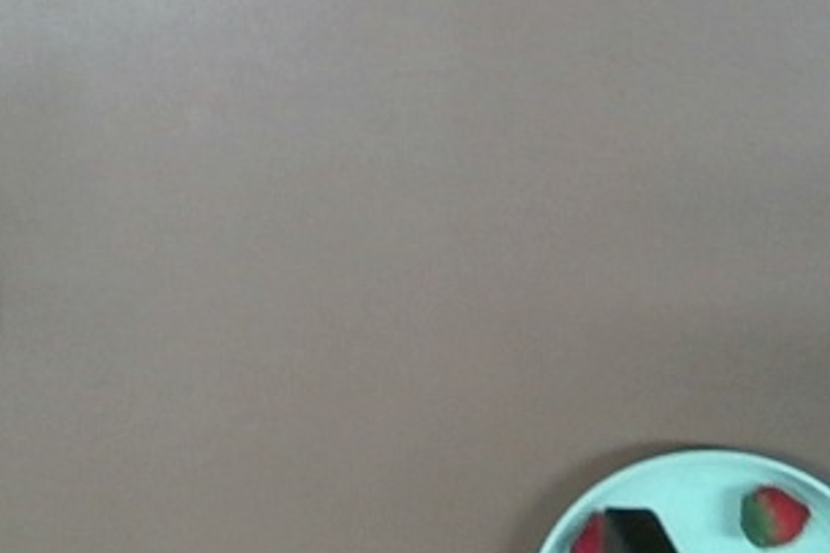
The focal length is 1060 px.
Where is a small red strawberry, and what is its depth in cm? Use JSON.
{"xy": [774, 516], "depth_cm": 54.1}
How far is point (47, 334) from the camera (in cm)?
62.2
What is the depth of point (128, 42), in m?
0.595
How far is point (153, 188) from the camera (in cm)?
60.3
